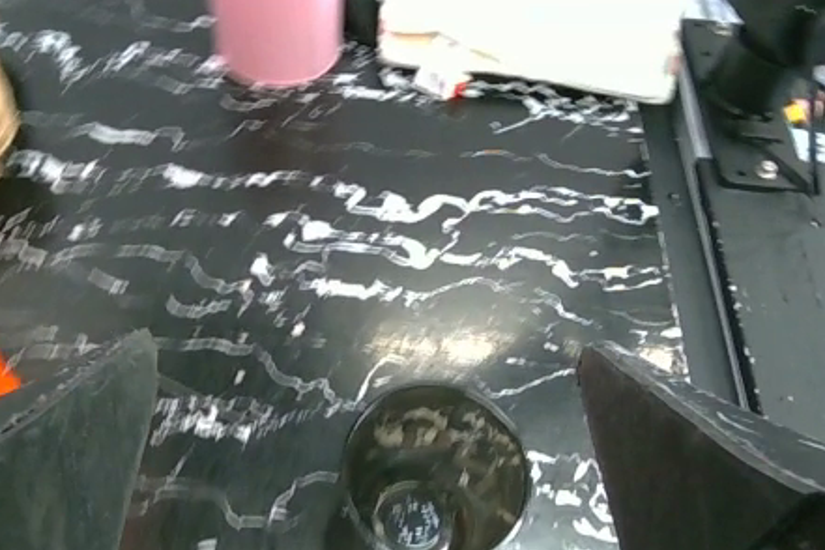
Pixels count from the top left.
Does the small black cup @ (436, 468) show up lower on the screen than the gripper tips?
Yep.
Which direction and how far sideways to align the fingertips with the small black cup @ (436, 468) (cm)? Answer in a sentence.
Taken left-right from the claw, the small black cup @ (436, 468) is located 3.3 cm to the right.
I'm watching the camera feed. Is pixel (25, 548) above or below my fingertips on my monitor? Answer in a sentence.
In the picture, pixel (25, 548) is below the fingertips.
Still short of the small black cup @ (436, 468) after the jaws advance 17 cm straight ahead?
nope
